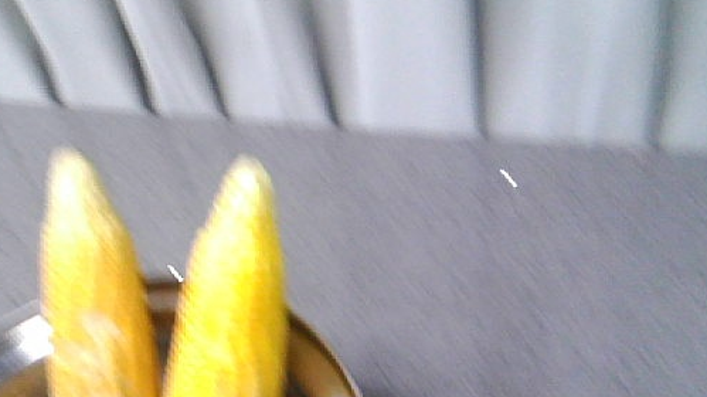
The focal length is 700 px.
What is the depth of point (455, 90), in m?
0.566
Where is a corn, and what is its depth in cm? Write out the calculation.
Position in the image: (102, 363)
Opposite edges: (48, 361), (157, 352)
Span in the image = √((157 − 48)² + (361 − 352)²) = 109 px
Physical span ≈ 4.9 cm
Depth = focal length × physical span ÷ span in the image = 700 × 4.9 ÷ 109 = 31.5 cm
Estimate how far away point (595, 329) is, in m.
0.436
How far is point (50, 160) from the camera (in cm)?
72.2
